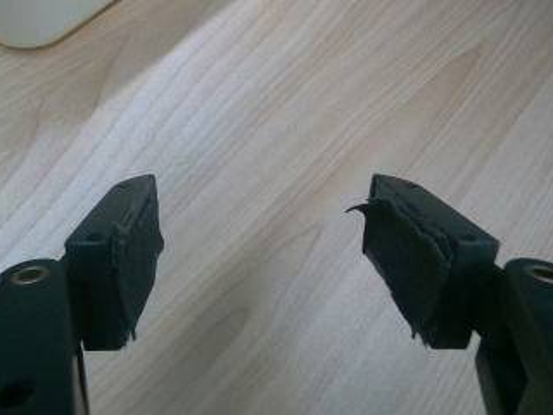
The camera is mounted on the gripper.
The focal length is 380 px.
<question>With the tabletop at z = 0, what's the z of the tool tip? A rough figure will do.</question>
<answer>5 cm.</answer>
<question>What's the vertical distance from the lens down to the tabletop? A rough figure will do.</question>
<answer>16 cm.</answer>
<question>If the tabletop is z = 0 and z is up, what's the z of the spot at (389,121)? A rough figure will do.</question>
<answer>0 cm.</answer>
